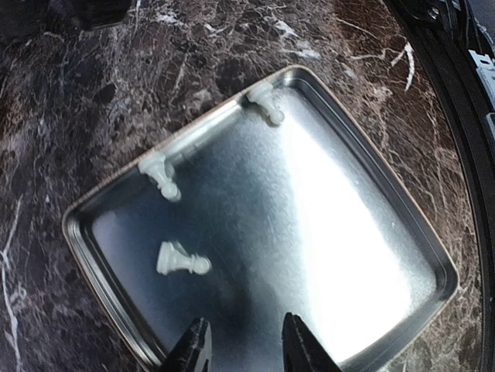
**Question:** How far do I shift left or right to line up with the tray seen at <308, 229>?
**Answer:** right by 3.2cm

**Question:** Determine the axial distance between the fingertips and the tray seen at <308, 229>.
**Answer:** 5.2cm

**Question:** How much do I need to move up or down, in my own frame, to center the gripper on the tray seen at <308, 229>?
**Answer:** up by 1.2cm

